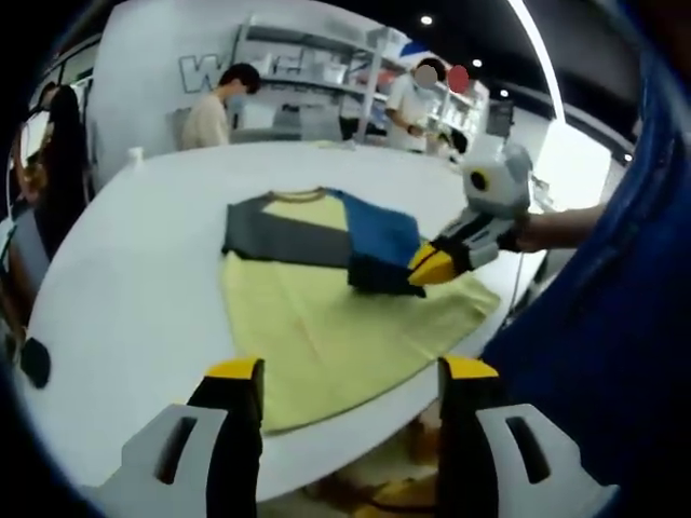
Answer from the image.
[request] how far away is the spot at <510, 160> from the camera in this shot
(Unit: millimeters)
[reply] About 185 mm.
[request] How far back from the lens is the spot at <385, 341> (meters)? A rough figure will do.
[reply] Close to 0.23 m.
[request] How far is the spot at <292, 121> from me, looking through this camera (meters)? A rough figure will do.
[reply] Looks like 2.45 m.
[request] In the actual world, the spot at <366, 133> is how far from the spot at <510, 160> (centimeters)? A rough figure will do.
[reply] It comes to 285 cm.
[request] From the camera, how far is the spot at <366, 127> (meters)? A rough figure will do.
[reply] Looks like 2.61 m.
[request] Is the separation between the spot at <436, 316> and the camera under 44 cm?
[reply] Yes.
